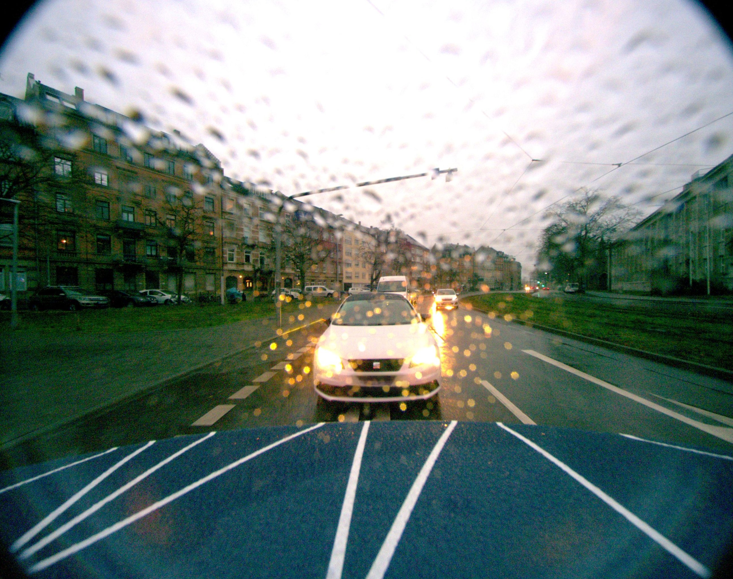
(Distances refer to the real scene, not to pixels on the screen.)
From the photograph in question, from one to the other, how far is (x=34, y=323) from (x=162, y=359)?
11.8 meters

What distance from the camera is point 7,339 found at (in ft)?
26.6

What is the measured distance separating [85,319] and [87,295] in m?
5.42

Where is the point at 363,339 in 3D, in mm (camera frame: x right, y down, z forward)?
(-63, 697, 3798)

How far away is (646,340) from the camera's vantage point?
22.3 ft

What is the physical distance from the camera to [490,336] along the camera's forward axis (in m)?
8.57

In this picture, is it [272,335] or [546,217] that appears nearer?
[272,335]

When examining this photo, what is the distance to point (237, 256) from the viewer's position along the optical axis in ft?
126

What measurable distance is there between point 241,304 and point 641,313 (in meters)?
26.9

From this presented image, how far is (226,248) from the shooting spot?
122 ft

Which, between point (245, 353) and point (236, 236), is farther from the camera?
point (236, 236)

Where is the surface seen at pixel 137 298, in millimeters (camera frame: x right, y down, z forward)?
(-16849, 457, 18850)

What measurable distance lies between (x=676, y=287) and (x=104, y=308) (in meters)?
49.9

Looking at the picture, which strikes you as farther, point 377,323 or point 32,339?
point 32,339

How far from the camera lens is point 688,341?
6722mm

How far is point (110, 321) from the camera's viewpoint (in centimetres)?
1273

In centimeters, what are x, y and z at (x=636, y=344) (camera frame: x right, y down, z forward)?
(667, 129, 640)

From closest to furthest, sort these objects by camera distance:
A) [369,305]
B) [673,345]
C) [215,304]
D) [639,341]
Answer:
[369,305] < [673,345] < [639,341] < [215,304]

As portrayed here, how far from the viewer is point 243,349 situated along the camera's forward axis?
24.4ft

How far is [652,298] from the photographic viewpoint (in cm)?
2288

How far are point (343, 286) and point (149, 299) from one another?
41.0m

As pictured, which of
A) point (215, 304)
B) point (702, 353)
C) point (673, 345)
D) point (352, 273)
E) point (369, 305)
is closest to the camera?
point (369, 305)

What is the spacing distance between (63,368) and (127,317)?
1097cm
